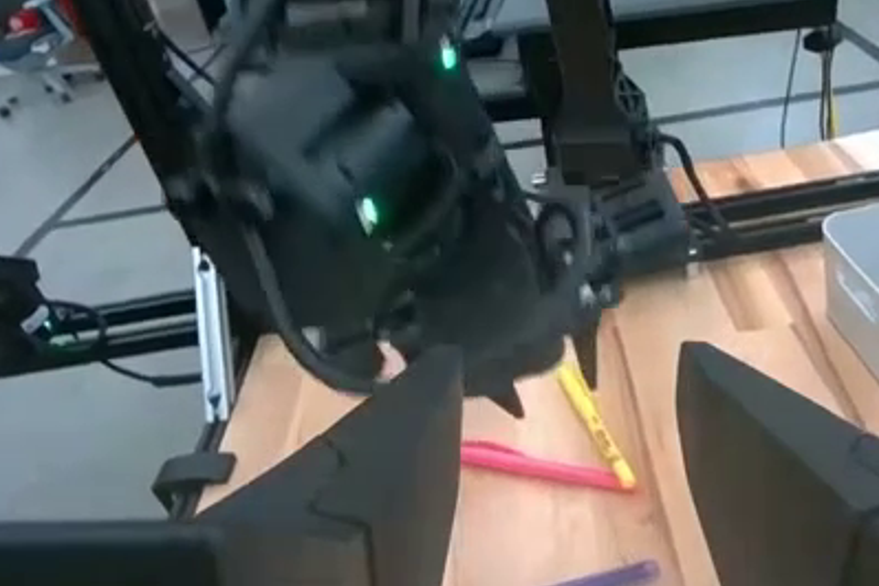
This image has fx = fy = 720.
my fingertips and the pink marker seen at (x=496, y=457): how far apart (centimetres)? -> 41.8cm
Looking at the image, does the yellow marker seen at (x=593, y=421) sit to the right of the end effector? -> yes
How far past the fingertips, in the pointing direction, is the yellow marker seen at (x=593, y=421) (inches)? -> 13.5in
